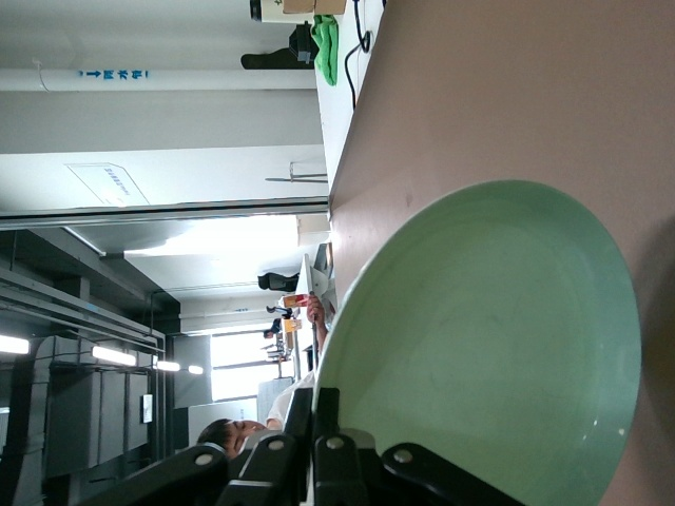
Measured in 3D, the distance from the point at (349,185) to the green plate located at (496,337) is 0.771 m.
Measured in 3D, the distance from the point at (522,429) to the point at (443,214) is 0.098 m.
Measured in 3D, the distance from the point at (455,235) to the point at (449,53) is 0.315 m.
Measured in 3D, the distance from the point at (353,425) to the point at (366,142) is 0.651 m.
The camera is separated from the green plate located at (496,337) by 0.163 m.
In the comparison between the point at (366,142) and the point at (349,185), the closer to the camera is the point at (366,142).
